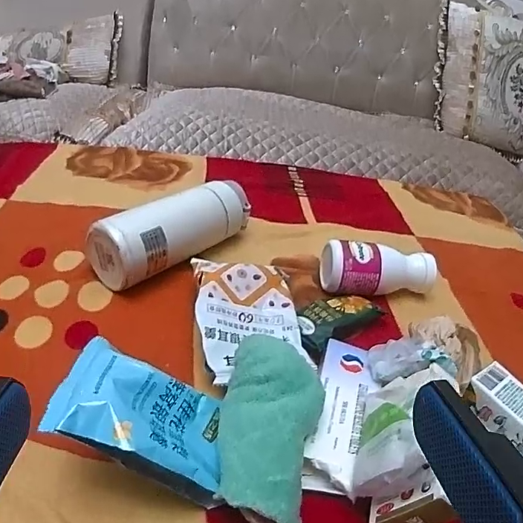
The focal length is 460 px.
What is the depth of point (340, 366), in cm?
31.0
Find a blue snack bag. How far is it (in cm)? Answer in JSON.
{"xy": [134, 425], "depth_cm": 21.0}
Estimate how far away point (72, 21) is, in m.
1.633
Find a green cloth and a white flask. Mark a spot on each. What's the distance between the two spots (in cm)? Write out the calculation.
Green cloth: pixel (266, 421), depth ≈ 23.6 cm
White flask: pixel (164, 233), depth ≈ 39.5 cm
Difference in the image plane ≈ 13.2 cm
Depth difference = 39.5 - 23.6 = 15.9 cm
Straight-line distance = sqrt(difference in the image plane^2 + depth difference^2) = sqrt(13.2^2 + 15.9^2) = 20.7 cm
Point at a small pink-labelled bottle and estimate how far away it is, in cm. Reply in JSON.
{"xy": [374, 267], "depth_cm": 39.3}
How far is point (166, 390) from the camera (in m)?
0.247
